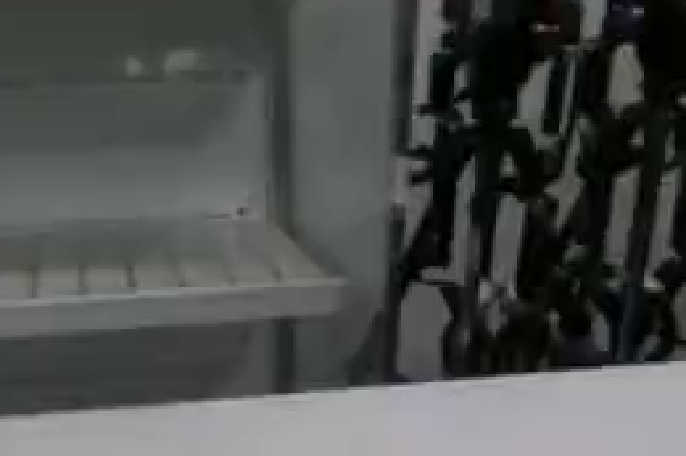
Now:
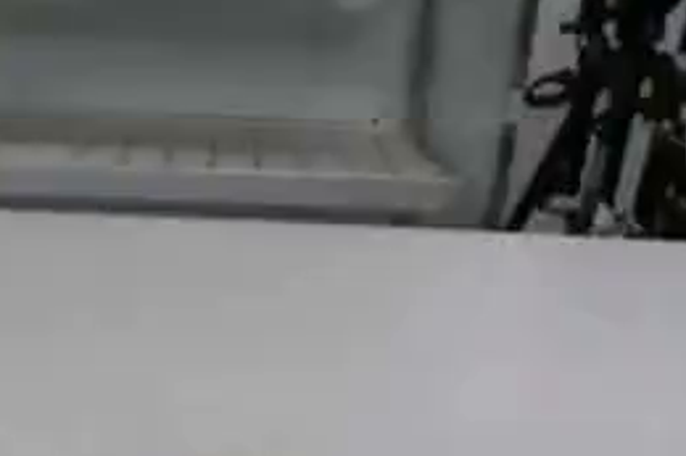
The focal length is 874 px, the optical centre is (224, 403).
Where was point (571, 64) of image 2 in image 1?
[429, 142]
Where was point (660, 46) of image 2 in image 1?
[516, 121]
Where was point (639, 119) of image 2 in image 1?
[509, 198]
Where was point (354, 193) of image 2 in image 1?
[239, 305]
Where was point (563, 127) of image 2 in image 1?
[430, 203]
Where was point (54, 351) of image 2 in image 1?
out of view
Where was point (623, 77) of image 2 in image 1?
[484, 152]
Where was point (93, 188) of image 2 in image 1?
out of view
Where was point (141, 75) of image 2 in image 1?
out of view
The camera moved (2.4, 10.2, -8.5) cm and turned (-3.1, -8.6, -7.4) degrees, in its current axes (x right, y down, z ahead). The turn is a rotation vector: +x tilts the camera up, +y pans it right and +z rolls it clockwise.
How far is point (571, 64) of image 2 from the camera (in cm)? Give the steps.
Same point in image 1: (429, 142)
Lens distortion: small
Without the rotation = (429, 142) rotated by (3.1, 8.6, 7.4) degrees = (617, 114)
Disparity in y = 114 − 64 = 50 px
Pixels from centre = 114 − 403 = -289 px
Depth = (focal length × move down − pixels from centre × move ahead) / disparity = (874 × 10.2 − (-289) × (-8.5)) / 50 = (8914.8 − 2456.5) / 50 = 6458.3 / 50 = 129.2 cm
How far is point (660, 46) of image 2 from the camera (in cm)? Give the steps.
Same point in image 1: (516, 121)
Lens distortion: small
Without the rotation = (516, 121) rotated by (3.1, 8.6, 7.4) degrees = (719, 99)
Disparity in x = 719 − 660 = 59 px
Pixels from centre = 719 − 224 = 495 px
Depth = (focal length × move right − pixels from centre × move ahead) / disparity = (874 × 2.4 − 495 × (-8.5)) / 59 = (2097.6 − (-4207.5)) / 59 = 6305.1 / 59 = 106.9 cm
